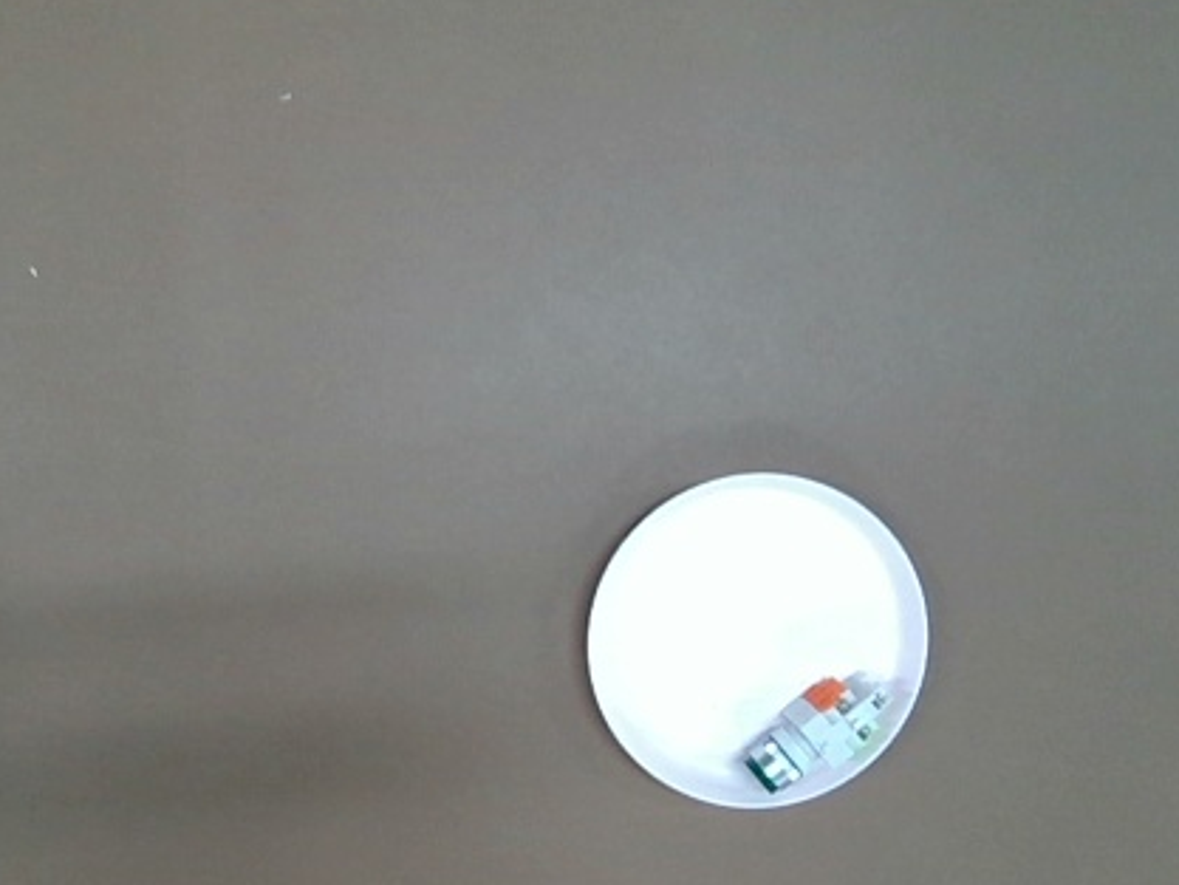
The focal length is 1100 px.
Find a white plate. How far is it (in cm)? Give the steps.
Location: (756, 586)
Opposite edges: (589, 640), (925, 640)
Size in the image = 925 − 589 = 336 px
True size ≈ 18.4 cm
Distance = focal length × true size ÷ size in the image = 1100 × 18.4 ÷ 336 = 60.2 cm
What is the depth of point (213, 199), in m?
0.59
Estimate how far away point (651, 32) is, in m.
0.58
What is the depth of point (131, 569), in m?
0.61
